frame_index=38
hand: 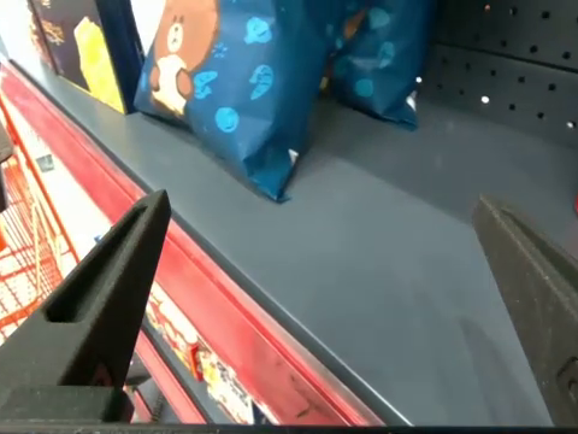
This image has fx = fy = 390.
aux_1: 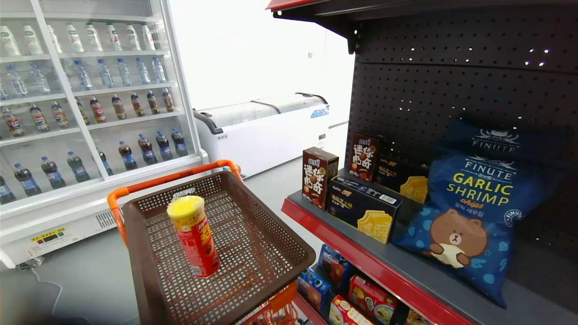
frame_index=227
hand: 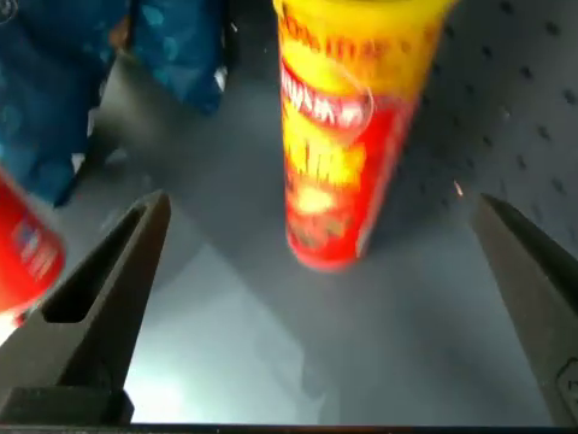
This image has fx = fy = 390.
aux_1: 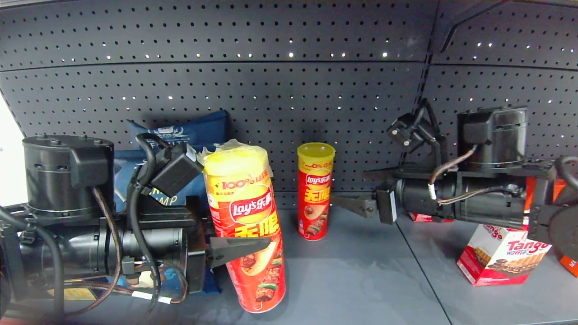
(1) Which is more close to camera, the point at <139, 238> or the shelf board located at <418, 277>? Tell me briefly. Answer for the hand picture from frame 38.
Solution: the point at <139, 238>
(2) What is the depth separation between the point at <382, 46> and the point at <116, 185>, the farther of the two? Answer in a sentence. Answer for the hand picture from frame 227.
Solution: The point at <116, 185> sits 226 millimetres further back.
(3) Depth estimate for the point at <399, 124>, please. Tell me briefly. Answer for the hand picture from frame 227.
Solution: Approximately 166 millimetres.
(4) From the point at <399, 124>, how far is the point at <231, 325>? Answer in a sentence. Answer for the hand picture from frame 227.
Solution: The distance is about 192 millimetres.
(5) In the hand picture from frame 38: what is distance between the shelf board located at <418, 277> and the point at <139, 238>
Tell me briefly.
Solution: roughly 165 millimetres
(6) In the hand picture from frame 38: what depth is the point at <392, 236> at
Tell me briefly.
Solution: Estimated at 244 millimetres.
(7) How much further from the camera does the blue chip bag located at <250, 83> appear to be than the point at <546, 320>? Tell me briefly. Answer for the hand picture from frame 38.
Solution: Estimated 172 millimetres.
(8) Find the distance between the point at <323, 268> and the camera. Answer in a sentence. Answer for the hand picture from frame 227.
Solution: The camera is 308 millimetres from the point at <323, 268>.
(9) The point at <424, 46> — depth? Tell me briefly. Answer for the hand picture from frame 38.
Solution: 356 millimetres or so.
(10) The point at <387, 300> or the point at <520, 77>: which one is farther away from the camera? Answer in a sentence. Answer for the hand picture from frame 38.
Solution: My answer is the point at <520, 77>.
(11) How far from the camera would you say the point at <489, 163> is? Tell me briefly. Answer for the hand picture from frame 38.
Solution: About 305 millimetres.
